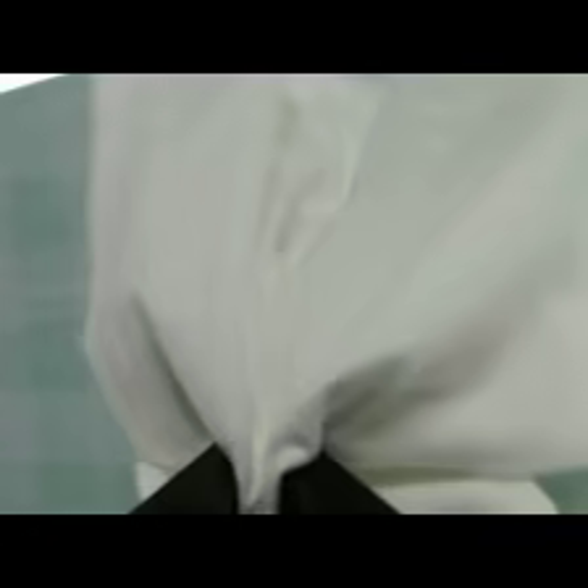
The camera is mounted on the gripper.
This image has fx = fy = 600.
Input: Compute the depth of the spot at x=339, y=489 in camera coordinates.
Output: 14.4 centimetres
